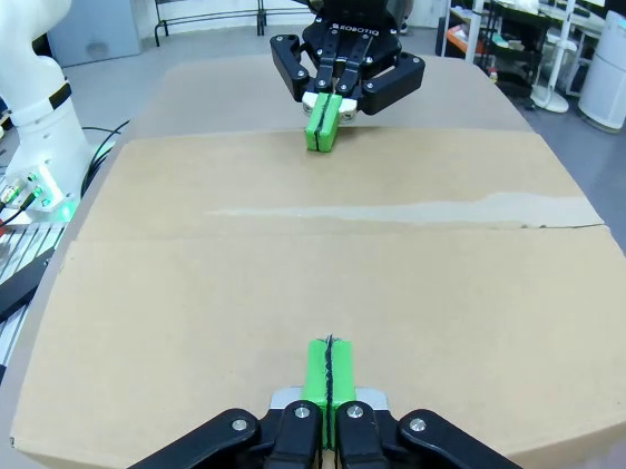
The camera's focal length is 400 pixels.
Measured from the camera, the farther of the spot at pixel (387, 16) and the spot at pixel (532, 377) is the spot at pixel (387, 16).
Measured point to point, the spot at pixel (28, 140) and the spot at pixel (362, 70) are 56.2 centimetres apart.
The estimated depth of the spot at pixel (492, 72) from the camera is 237.0 centimetres.
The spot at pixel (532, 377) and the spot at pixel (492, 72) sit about 273.0 centimetres from each other.
